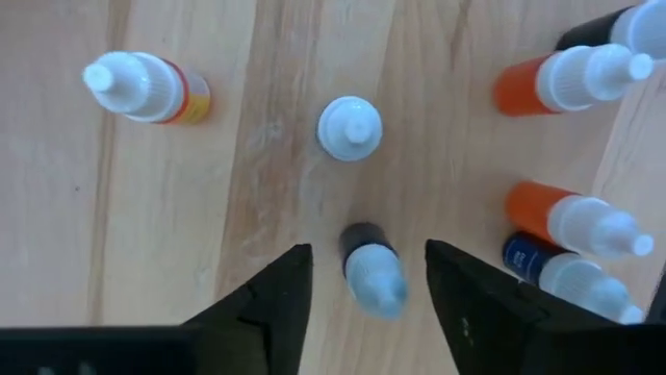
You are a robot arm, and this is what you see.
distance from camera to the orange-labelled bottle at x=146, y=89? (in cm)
Estimated at 7.9cm.
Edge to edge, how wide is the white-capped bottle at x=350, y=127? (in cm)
About 1.7cm across.
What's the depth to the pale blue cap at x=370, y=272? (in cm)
Close to 8.8cm.
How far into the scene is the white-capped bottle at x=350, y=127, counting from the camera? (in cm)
Roughly 7.9cm from the viewpoint.
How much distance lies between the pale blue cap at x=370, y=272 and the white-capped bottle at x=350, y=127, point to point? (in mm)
roughly 38mm
